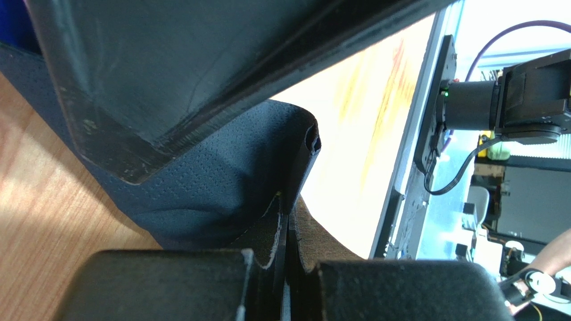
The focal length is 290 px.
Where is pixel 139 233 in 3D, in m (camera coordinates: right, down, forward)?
(-0.051, 0.024, 0.098)

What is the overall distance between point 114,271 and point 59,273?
2.73 inches

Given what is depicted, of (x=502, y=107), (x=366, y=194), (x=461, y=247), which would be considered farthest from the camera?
(x=461, y=247)

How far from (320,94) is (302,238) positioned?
10.9 centimetres

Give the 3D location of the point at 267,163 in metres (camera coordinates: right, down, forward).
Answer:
(-0.009, 0.000, 0.113)

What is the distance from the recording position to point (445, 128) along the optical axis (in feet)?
1.259

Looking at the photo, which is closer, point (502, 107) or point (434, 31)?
point (502, 107)

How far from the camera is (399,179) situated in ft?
1.038

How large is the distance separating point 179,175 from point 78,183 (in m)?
0.028

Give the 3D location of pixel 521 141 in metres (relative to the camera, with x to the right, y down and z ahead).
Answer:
(0.265, -0.025, 0.328)

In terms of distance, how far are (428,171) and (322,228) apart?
310mm

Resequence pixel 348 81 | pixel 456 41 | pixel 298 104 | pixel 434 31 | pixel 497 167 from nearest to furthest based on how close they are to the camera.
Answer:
pixel 298 104, pixel 348 81, pixel 434 31, pixel 456 41, pixel 497 167

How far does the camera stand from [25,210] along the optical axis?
0.241ft

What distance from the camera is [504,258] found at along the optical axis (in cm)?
88.2

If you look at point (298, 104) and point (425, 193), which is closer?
point (298, 104)

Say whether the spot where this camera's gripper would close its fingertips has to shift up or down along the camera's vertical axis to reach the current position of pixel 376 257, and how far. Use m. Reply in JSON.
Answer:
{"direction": "down", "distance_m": 0.076}

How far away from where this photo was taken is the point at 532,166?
351.5cm

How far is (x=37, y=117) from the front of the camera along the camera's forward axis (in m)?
0.073

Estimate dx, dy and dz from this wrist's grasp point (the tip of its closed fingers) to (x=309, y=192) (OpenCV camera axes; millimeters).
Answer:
(13, -1, 29)

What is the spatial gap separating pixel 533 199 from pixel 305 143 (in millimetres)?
4327

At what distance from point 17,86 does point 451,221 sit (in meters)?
0.696

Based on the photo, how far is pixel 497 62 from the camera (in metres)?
0.476

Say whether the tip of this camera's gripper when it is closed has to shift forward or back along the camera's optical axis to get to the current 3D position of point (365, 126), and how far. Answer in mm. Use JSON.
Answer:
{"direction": "forward", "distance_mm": 82}

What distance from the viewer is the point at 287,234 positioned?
9.2cm

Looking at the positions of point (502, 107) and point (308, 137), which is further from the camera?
point (502, 107)

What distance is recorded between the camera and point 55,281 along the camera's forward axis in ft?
0.263

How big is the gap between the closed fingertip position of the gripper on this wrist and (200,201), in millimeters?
62
